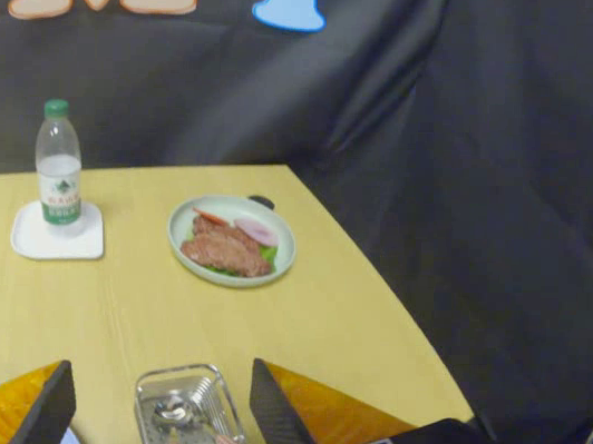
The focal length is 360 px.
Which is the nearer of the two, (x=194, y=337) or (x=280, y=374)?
(x=280, y=374)

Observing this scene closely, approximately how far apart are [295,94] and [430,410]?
0.736 meters

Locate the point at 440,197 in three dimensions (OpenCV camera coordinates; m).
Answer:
(0.403, -0.075, 0.947)

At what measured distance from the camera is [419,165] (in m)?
0.992

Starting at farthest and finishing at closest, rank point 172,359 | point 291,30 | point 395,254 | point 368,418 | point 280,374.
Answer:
point 395,254 → point 291,30 → point 172,359 → point 280,374 → point 368,418

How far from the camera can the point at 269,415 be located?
0.390ft

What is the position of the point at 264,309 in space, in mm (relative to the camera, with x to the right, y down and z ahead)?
(-38, 136, 482)

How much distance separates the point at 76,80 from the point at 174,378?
2.029 feet

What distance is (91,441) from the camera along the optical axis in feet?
0.829

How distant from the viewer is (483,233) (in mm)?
845

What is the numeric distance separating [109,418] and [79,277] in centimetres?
22.9

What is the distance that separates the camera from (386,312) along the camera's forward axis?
0.556 meters

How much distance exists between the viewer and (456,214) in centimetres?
91.0

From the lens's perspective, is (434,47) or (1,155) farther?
(434,47)

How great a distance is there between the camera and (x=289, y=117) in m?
0.819

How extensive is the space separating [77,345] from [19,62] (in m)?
0.577

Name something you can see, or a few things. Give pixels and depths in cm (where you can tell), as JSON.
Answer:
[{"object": "green-capped clear bottle", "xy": [58, 163]}, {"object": "pale green dish", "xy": [233, 274], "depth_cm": 49.8}, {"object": "silver wire holder", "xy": [183, 396]}, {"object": "black cloth booth wall", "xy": [456, 146], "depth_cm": 88.2}]

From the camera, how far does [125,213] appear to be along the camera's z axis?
0.556 metres
